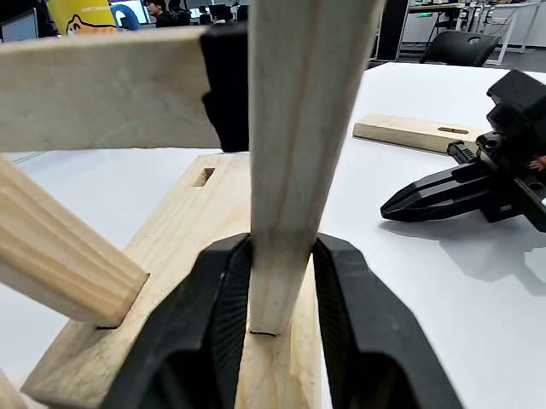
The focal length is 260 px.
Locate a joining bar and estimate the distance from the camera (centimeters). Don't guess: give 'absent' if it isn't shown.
(101, 89), 6.5 cm
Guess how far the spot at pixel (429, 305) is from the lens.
Roughly 15.2 cm.
